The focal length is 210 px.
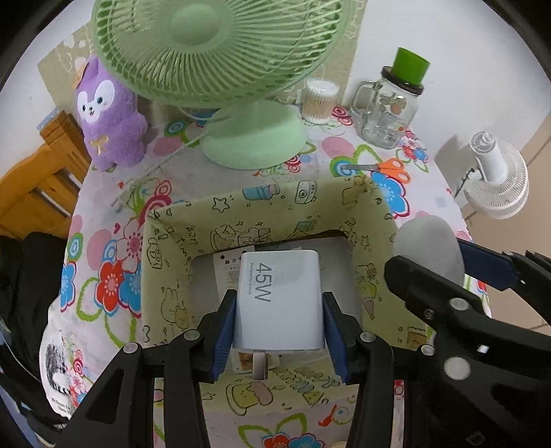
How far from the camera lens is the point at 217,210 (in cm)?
15.5

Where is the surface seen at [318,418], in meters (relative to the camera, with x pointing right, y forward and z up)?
(0.044, 0.166, -0.193)

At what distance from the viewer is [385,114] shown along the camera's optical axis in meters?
0.254

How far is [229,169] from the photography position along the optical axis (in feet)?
0.929

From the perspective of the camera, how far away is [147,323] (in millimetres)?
113

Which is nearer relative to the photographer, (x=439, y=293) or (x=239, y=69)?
(x=439, y=293)

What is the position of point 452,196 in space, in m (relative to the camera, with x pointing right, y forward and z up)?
(0.331, 0.292, 0.083)

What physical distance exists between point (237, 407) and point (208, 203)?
0.142m

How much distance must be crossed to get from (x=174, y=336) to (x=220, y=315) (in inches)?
3.12

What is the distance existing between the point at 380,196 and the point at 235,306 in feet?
0.457

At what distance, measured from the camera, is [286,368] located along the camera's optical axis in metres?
0.163

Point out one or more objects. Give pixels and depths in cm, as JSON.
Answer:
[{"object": "fabric box", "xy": [375, 227], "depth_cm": 16.6}, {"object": "white charger", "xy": [278, 297], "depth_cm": 10.3}, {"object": "metal prongs", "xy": [259, 366], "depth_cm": 9.6}]

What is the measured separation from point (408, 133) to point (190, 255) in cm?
47.1

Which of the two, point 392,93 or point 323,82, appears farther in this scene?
point 323,82

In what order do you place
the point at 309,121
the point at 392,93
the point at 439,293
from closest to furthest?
the point at 439,293, the point at 392,93, the point at 309,121

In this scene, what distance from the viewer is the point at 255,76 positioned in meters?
0.131

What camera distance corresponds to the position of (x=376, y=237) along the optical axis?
16.6 centimetres

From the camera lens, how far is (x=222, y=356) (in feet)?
0.252
